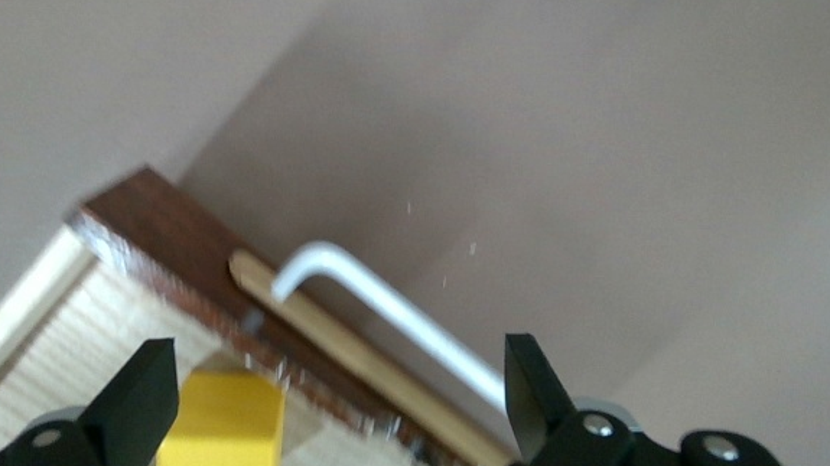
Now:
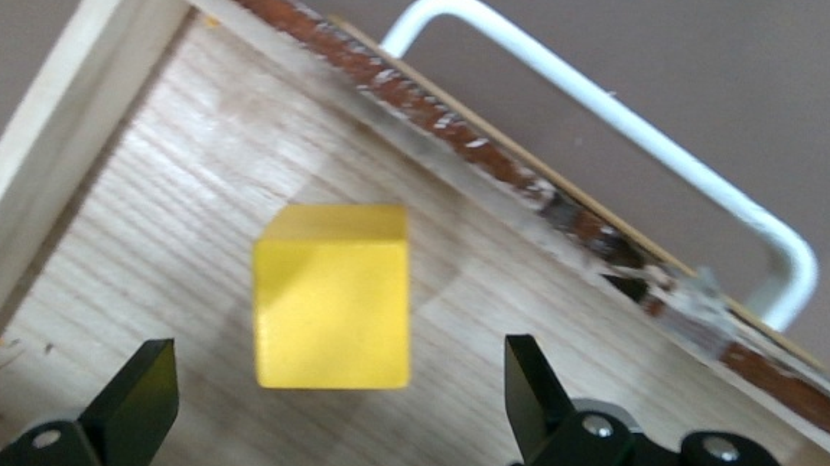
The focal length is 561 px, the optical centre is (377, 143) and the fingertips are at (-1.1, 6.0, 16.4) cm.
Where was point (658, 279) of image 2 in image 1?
out of view
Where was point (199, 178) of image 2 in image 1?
[121, 346]
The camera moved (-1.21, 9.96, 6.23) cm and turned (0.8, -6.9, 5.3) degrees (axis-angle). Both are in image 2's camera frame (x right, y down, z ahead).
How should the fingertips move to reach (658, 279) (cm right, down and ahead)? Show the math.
Same point in image 1: out of view, so can't triangulate
Depth by eye ~ 15.7 cm
Right of the camera = (x - centre x) * depth / focal length = (658 - 377) * 15.7 / 561 = 7.9 cm
Down from the camera = (y - centre y) * depth / focal length = (279 - 143) * 15.7 / 561 = 3.8 cm
From the fingertips = (right, down, depth) - fingertips = (7.9, 3.8, 15.7) - (-1.1, 6.0, 16.4) = (9.0, -2.2, -0.7) cm
Between the fingers? no
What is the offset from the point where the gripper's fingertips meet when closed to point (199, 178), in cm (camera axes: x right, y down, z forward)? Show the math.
Same point in image 1: (121, 346)
Lens distortion: small
Without the rotation = (121, 346) rotated by (-0.8, 6.9, -5.3) degrees = (217, 365)
Parallax in y = 365 - 178 = 187 px
Pixels from centre = 365 - 143 = 222 px
Depth = (focal length * move down - pixels from centre * move ahead) / parallax = (561 * 9.96 - 222 * 6.23) / 187 = (5587.56 - 1383.06) / 187 = 4204.5 / 187 = 22.5 cm
Right of the camera = (x - centre x) * depth / focal length = (199 - 377) * 22.5 / 561 = -7.1 cm
Down from the camera = (y - centre y) * depth / focal length = (178 - 143) * 22.5 / 561 = 1.4 cm
From the fingertips = (right, down, depth) - fingertips = (-7.1, 1.4, 22.5) - (-1.1, 6.0, 16.4) = (-6.0, -4.6, 6.1) cm
Between the fingers? no
